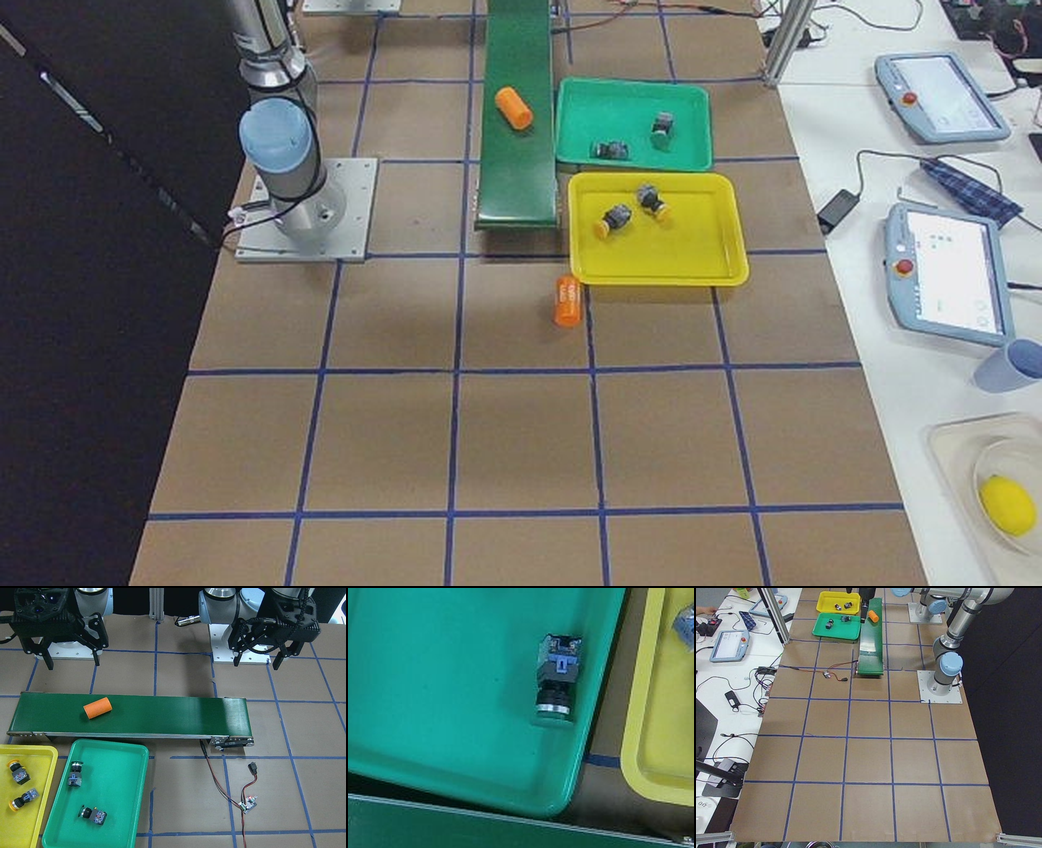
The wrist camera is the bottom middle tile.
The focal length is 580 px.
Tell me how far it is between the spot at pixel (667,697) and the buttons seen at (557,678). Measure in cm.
Approximately 11.5 cm.

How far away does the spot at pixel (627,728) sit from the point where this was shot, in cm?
The depth is 52.4 cm.

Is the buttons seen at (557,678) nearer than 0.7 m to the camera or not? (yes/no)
yes

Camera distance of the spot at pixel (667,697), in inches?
About 21.9 in.

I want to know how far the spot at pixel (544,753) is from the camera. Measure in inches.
21.3 in or so.

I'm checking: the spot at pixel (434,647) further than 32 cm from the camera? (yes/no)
yes

